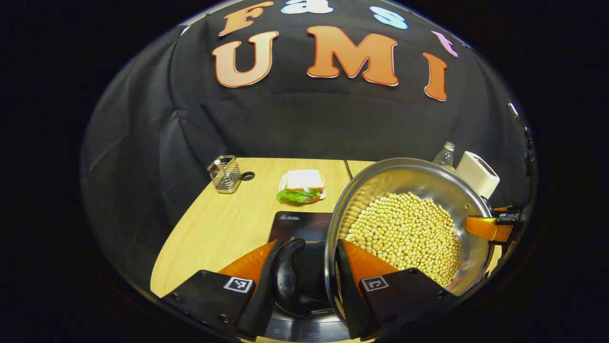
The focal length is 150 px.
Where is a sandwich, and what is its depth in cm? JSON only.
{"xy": [305, 186], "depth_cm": 41.1}
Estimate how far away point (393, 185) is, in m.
0.212
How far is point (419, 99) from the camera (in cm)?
37.7
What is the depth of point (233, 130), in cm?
54.6
